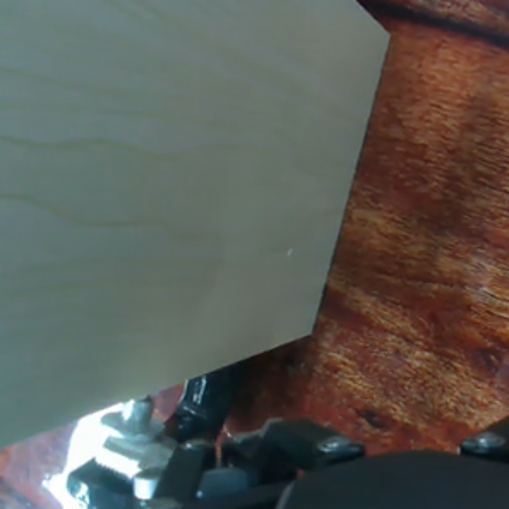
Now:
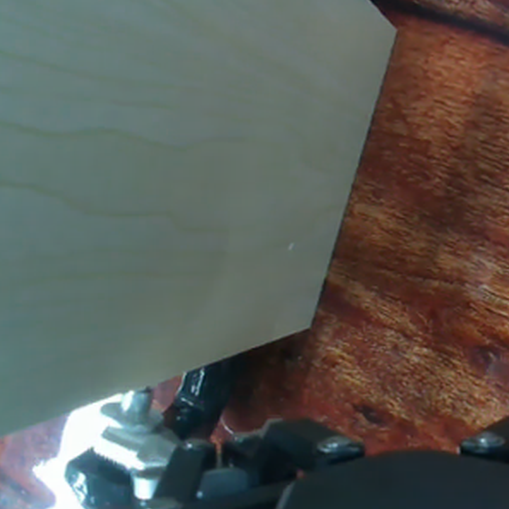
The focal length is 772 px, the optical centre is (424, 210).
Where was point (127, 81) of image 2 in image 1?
[117, 91]
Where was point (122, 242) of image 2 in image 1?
[116, 252]
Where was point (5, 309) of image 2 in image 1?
[0, 320]
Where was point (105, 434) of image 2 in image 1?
[106, 444]
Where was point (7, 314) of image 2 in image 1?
[1, 325]
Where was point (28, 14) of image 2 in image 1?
[14, 26]
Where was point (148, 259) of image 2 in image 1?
[143, 268]
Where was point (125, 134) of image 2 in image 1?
[117, 144]
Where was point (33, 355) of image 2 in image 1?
[29, 366]
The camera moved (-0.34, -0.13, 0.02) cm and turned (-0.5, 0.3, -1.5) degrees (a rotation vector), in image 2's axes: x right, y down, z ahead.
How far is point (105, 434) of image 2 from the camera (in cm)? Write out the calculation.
In image 1: (106, 444)
Lens distortion: small
With the camera's turn undone = (106, 444) rotated by (0.5, -0.3, 1.5) degrees = (96, 429)
Parallax in x = 96 - 105 = -9 px, too small to triangulate
Estimated depth: about 29.0 cm
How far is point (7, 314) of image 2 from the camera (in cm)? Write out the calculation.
In image 1: (1, 325)
Lens distortion: small
With the camera's turn undone = (1, 325) rotated by (0.5, -0.3, 1.5) degrees = (-7, 307)
Parallax in x = -7 - 7 = -14 px
Pixels from centre = -7 - 424 = -431 px
Depth = (focal length * move right - pixels from centre * move ahead) / parallax = (772 * (-0.34) - (-431) * 0.02) / (-14) = (-262.48 - (-8.62)) / (-14) = -253.86 / (-14) = 18.1 cm
